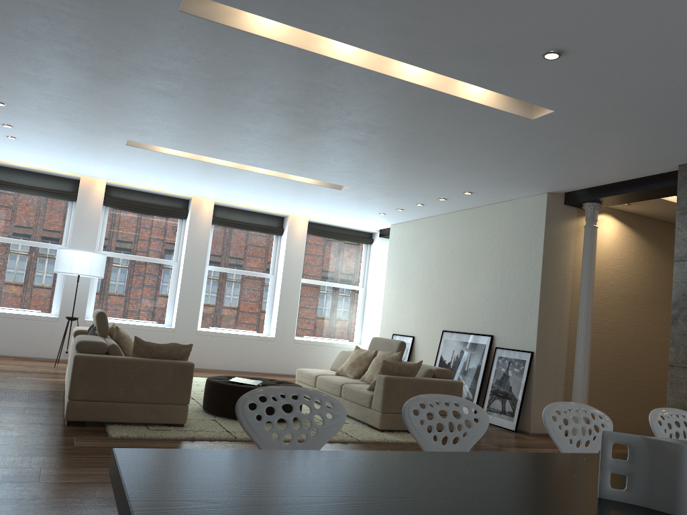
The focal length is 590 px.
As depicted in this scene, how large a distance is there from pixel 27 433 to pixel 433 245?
263 inches

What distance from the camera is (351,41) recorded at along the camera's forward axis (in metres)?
4.06

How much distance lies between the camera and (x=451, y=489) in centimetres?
141

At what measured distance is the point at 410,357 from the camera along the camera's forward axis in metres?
9.89

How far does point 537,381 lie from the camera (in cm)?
730

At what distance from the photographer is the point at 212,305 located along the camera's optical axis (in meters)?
11.0

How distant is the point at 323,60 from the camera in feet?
14.4

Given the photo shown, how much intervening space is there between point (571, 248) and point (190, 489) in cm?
725

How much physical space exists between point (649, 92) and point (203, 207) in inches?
312

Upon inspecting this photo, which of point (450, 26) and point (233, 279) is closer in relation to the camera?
point (450, 26)

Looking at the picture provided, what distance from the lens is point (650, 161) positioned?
5904 millimetres

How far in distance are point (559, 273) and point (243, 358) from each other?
587 centimetres

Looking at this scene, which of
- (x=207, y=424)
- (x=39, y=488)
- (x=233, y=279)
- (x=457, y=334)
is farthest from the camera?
(x=233, y=279)

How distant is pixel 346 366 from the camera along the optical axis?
7769 millimetres

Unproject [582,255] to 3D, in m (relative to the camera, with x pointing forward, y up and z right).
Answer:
(7.42, 0.02, 2.98)

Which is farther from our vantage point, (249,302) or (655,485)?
(249,302)

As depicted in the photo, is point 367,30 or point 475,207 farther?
point 475,207

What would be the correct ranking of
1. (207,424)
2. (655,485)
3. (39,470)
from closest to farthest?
(655,485) < (39,470) < (207,424)

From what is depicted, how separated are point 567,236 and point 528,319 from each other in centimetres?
119

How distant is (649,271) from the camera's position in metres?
8.24

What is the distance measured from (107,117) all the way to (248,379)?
3.18 meters

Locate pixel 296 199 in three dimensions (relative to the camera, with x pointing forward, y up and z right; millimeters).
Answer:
(9729, 949, -762)

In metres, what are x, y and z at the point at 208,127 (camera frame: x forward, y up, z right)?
(6.34, 1.39, -1.43)
